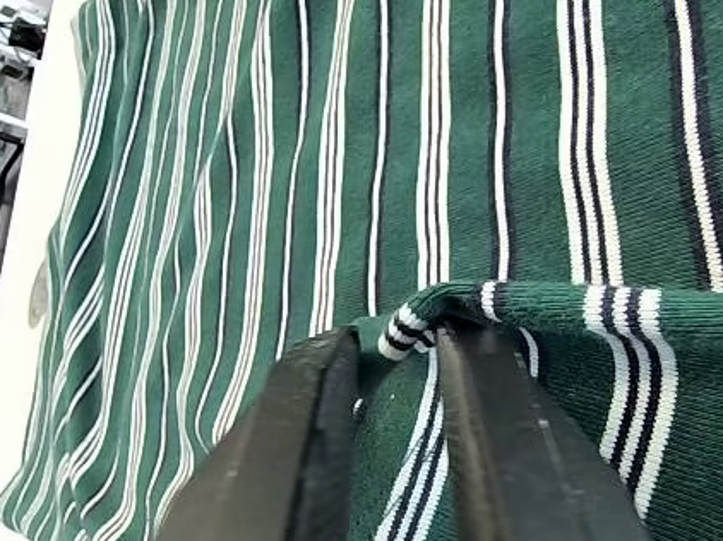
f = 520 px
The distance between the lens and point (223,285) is 19.8 cm.
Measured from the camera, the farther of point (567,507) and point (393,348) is point (393,348).
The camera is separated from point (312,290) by 15.8 cm.
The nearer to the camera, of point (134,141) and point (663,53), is point (663,53).
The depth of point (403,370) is 9.6 cm.
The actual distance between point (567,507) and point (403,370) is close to 4.7 cm.
